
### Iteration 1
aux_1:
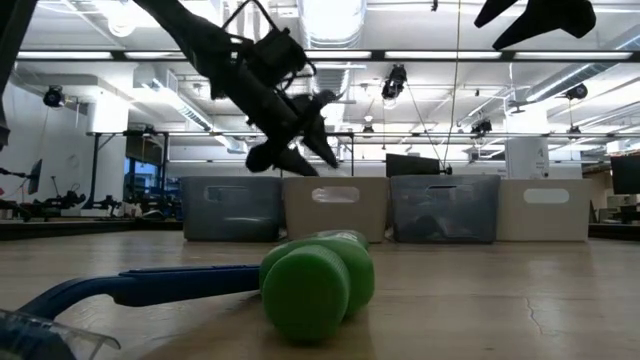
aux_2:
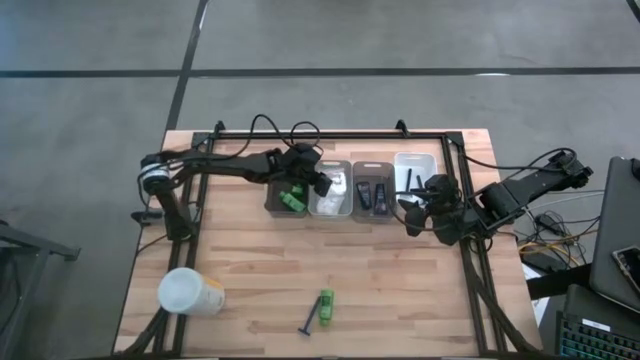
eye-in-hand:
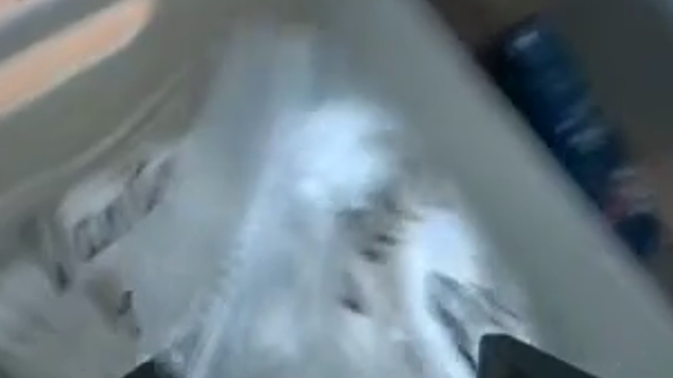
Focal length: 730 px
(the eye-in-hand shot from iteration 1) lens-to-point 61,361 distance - 15.6 cm
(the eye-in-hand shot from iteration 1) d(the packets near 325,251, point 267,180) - 2.3 cm

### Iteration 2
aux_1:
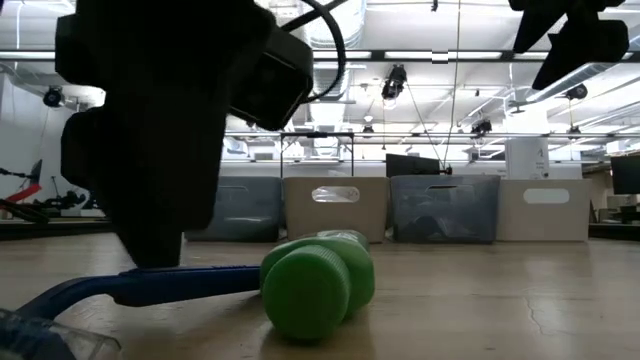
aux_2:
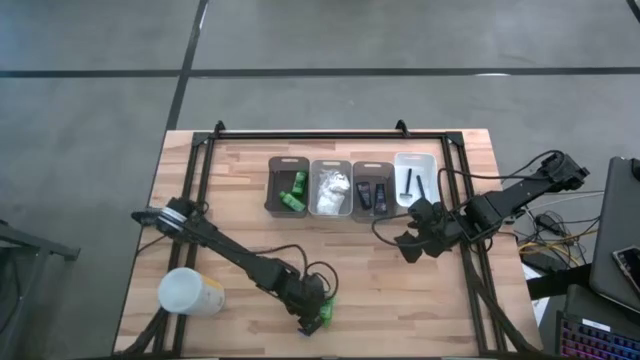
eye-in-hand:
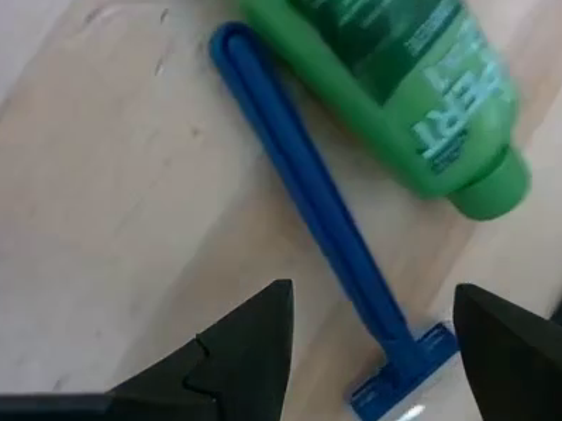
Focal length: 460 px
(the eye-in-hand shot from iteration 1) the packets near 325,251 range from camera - 16.0 cm
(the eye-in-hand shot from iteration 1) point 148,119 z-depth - 17.7 cm
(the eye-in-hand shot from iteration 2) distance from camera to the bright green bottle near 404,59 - 8.6 cm
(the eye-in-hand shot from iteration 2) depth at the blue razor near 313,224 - 10.9 cm
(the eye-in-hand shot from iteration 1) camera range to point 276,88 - 17.8 cm
